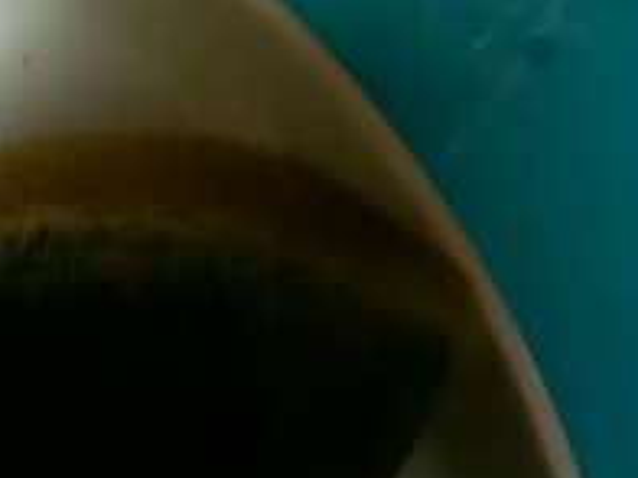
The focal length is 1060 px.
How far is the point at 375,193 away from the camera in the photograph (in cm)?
9.1

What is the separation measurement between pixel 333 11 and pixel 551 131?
22 mm

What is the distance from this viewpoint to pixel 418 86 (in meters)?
0.097

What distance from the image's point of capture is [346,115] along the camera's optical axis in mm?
90

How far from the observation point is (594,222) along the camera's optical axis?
0.325 feet

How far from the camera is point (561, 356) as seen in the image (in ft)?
0.328

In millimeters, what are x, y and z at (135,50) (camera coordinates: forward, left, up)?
(92, 16, 17)

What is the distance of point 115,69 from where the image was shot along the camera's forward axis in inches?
3.62

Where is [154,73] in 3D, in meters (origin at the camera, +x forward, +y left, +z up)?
(0.092, 0.014, 0.014)

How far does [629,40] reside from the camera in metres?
0.098

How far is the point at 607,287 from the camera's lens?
0.327 feet

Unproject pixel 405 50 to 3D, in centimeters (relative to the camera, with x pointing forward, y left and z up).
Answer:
(9.7, -0.7, 1.7)

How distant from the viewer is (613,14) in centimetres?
9.8
